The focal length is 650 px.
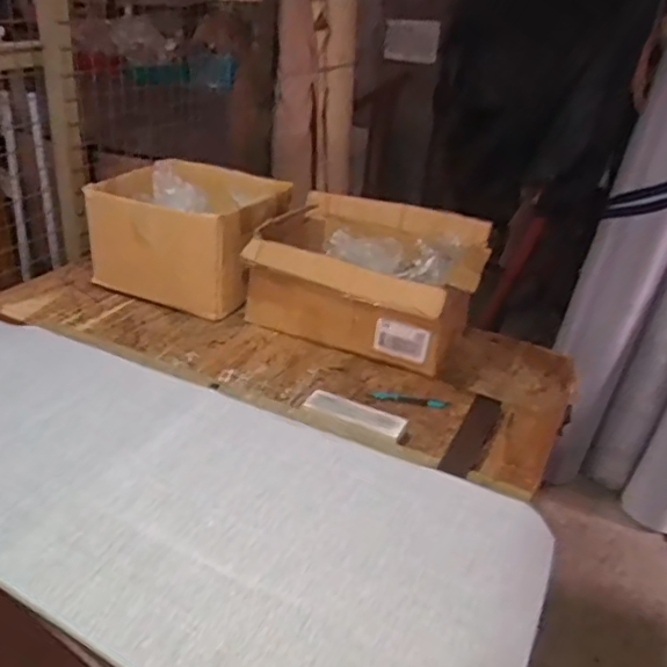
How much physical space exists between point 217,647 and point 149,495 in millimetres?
266

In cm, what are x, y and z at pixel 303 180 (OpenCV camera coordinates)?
(-13.4, -62.7, 274.5)

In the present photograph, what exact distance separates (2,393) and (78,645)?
23.92 inches

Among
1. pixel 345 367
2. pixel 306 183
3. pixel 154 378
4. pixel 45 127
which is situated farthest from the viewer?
pixel 306 183

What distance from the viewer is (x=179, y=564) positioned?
78.4 centimetres

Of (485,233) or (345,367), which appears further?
(485,233)

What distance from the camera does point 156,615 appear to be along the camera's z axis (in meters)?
0.709

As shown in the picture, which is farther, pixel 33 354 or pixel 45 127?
pixel 45 127

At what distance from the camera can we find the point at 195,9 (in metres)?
2.383

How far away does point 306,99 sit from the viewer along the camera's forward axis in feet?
8.606

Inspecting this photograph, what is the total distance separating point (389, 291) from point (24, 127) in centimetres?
105.3

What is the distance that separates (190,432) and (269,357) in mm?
339

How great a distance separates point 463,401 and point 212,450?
1.688ft

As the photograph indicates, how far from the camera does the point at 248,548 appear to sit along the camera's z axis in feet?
2.695

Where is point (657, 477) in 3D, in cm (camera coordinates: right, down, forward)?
(103.9, 47.3, 212.3)

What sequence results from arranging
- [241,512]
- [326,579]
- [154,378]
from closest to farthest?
[326,579]
[241,512]
[154,378]

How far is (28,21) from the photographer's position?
148.3 cm

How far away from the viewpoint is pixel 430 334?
1.262 meters

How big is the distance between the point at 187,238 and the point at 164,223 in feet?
0.190

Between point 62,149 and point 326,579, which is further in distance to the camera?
point 62,149

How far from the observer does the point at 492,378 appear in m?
1.322

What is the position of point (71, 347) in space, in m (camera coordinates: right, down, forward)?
(-0.515, 0.030, 1.234)

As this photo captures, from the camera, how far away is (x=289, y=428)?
1067mm
